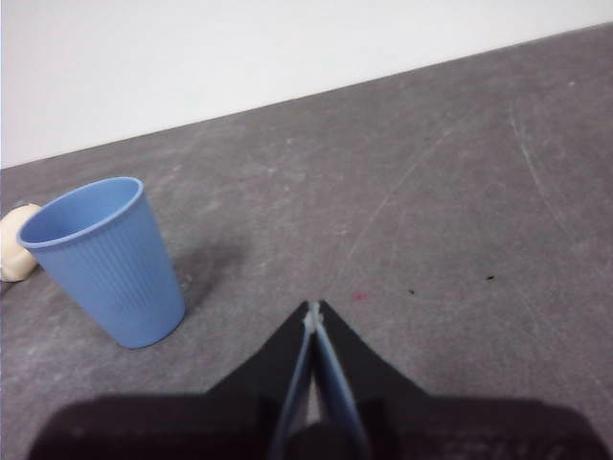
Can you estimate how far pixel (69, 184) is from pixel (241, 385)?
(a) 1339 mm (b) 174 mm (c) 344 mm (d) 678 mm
(d)
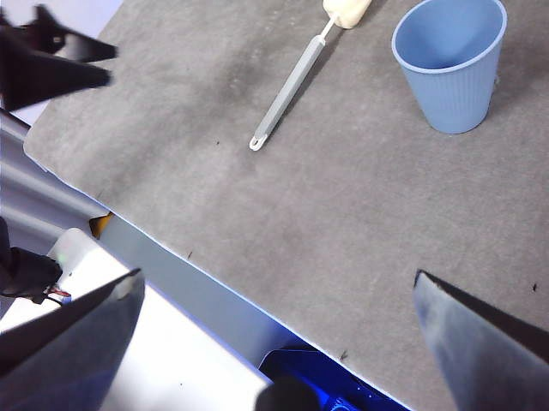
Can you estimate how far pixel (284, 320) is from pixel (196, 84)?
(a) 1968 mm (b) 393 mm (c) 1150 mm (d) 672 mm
(b)
